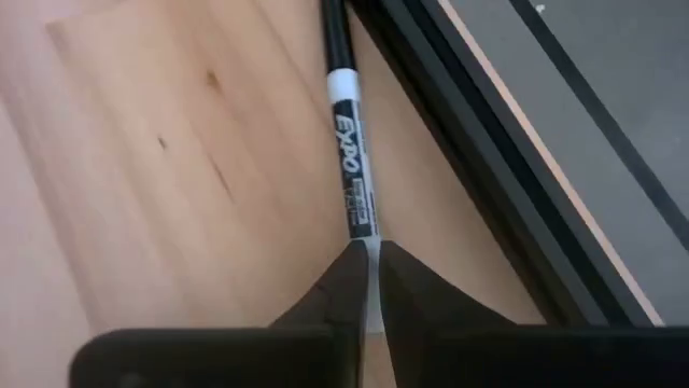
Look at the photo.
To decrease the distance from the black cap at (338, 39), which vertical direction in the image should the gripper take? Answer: up
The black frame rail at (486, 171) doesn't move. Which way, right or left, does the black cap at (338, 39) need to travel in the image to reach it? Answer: right
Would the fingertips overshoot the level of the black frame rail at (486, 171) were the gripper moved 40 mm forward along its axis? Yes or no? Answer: yes
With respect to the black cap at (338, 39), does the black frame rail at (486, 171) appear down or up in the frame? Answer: down
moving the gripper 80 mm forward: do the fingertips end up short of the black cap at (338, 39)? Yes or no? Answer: no
